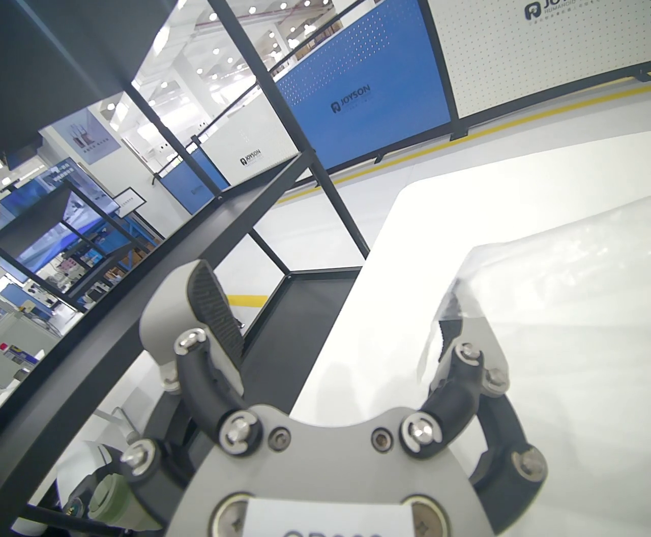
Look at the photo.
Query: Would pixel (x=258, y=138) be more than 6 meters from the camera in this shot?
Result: No
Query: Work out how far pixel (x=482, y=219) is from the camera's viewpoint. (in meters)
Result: 0.267 meters
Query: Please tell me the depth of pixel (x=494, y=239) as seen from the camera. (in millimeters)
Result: 240 millimeters
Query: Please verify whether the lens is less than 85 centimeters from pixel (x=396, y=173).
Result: No
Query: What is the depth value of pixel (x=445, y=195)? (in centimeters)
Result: 33.3 centimeters
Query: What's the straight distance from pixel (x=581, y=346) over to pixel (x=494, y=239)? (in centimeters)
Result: 12.4 centimeters
